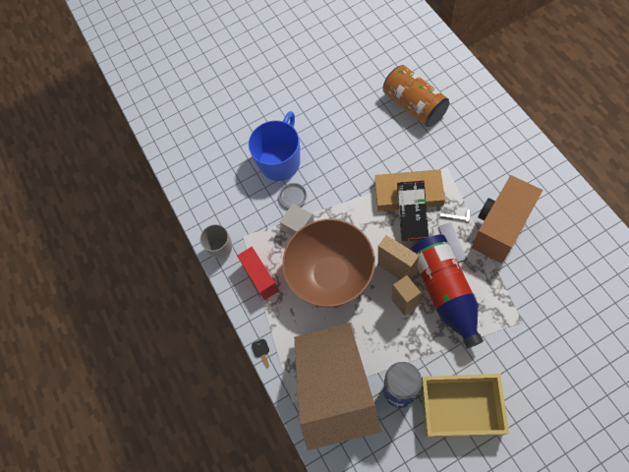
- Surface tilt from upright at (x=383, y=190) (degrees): 90
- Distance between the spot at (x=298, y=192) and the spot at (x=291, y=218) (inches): 3.4
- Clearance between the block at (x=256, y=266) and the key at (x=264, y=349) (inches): 2.7
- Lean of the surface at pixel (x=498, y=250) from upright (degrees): 0
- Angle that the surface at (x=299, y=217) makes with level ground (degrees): 0
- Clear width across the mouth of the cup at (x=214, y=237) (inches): 1.9
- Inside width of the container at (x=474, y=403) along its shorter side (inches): 3.1
